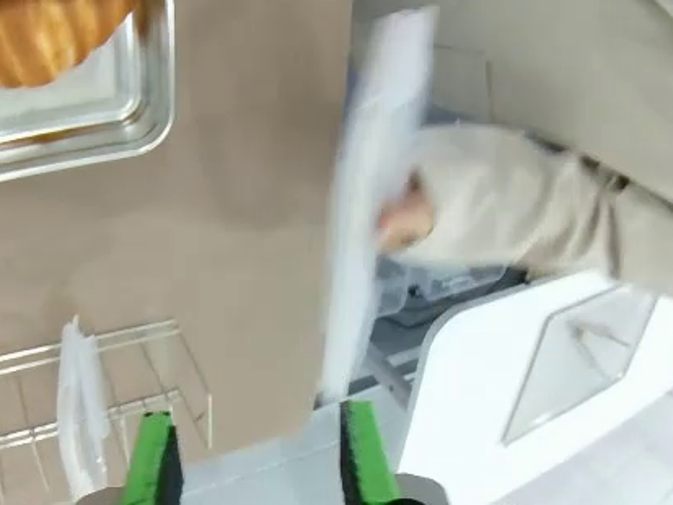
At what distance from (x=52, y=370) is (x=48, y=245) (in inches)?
4.73

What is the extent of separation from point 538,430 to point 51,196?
974 mm

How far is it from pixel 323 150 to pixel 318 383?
261 millimetres

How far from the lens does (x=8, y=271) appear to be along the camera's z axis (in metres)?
0.408

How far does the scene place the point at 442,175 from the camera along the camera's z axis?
408 mm

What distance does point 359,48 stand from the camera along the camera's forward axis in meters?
0.482

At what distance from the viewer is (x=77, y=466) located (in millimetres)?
346

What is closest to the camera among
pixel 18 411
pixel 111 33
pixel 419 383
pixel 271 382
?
pixel 111 33

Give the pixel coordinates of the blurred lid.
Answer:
(375,193)

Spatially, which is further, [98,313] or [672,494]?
[672,494]

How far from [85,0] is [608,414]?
1.289 meters

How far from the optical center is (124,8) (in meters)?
0.355

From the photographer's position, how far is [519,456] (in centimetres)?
108.0

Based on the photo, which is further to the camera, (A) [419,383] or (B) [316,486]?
(B) [316,486]

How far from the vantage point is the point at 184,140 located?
43.8 centimetres

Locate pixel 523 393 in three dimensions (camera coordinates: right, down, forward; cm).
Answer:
(32.3, 23.3, 95.8)

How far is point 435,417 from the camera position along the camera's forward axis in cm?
84.6

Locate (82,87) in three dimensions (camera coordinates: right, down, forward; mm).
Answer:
(-176, -121, 382)
